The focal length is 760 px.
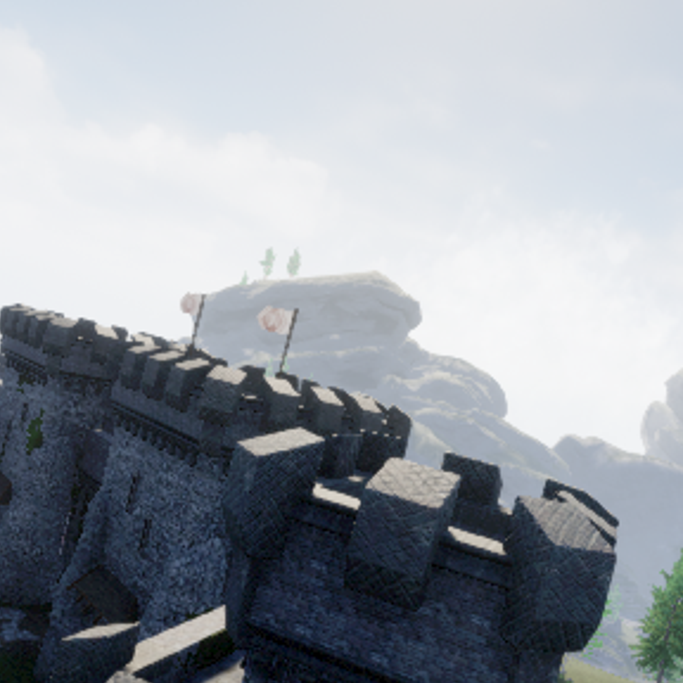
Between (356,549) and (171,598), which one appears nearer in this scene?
(356,549)

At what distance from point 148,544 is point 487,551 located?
2495 centimetres

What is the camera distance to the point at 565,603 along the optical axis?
1157 cm

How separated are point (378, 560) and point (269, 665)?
340cm

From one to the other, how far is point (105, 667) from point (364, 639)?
7.66 meters

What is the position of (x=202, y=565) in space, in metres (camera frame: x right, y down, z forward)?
(-5.75, 9.57, 31.22)

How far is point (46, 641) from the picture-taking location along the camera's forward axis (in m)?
37.5

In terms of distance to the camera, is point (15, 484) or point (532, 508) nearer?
point (532, 508)

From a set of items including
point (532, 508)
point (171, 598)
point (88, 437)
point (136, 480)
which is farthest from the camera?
point (88, 437)

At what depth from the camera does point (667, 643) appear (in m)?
63.1

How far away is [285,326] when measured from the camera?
4501 cm

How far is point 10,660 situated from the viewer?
3833cm

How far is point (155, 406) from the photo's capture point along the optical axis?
115 feet

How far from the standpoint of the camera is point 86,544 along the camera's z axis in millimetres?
37549

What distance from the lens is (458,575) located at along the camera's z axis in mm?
12410

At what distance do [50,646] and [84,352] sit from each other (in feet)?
58.6

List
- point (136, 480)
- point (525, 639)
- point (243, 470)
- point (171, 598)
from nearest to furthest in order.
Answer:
point (525, 639)
point (243, 470)
point (171, 598)
point (136, 480)

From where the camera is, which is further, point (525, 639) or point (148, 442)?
point (148, 442)

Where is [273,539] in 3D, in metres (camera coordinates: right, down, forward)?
(-1.20, 3.66, 13.47)

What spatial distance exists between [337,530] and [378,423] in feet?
74.2

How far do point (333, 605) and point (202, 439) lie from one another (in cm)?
1876

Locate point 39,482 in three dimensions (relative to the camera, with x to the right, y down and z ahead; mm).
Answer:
(-18410, 8958, 46465)

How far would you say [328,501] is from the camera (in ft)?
44.0
